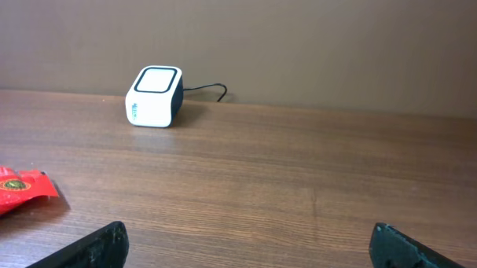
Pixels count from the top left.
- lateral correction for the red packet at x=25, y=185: left
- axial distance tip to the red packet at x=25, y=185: 182 millimetres
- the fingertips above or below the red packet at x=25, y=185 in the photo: below
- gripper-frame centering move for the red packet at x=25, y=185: left by 272 millimetres and down by 105 millimetres
